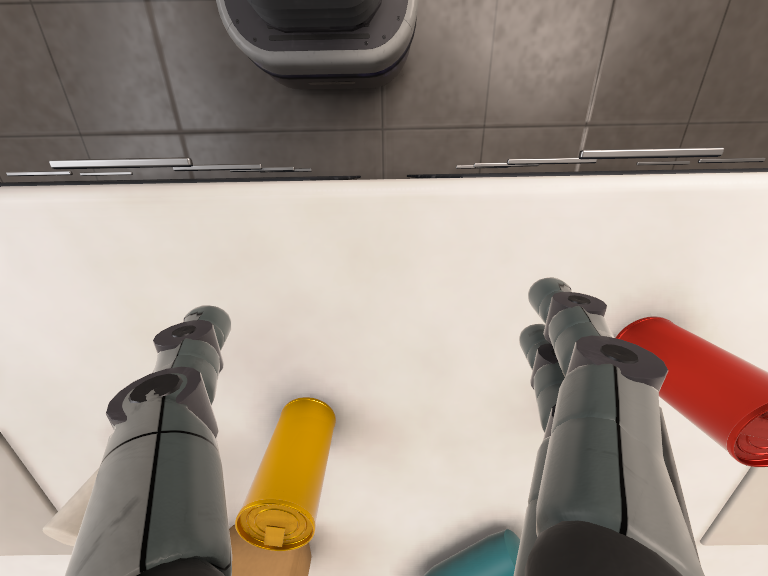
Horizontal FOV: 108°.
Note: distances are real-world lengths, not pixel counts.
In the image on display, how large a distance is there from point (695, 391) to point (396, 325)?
217mm

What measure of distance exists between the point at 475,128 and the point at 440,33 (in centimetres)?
29.4

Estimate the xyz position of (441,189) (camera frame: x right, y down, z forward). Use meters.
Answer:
(0.044, -0.075, 0.212)

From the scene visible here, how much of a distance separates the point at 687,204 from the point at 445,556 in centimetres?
49.9

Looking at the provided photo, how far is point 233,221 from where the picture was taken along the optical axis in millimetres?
219

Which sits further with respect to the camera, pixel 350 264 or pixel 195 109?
pixel 195 109

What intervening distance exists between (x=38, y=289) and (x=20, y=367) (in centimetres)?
9.8

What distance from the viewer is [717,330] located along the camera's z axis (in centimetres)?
25.8

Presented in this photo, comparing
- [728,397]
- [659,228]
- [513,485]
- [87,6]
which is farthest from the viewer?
[87,6]

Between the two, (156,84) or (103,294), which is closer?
(103,294)

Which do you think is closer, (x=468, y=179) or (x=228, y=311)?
(x=468, y=179)

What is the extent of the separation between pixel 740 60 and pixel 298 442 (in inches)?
64.19

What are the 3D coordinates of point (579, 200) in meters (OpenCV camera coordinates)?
(0.150, -0.067, 0.214)

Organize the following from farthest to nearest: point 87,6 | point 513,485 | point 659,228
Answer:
1. point 87,6
2. point 513,485
3. point 659,228

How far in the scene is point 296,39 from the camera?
672mm

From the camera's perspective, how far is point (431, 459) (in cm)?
32.1

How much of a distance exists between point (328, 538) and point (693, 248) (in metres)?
0.516

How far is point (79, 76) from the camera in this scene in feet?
2.982

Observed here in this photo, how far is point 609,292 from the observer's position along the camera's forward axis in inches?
9.58

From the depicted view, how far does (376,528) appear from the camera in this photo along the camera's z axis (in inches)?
14.54

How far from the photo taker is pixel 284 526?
0.209m

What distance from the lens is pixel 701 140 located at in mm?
985

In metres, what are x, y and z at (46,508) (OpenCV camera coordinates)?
(-0.414, 0.271, 0.344)
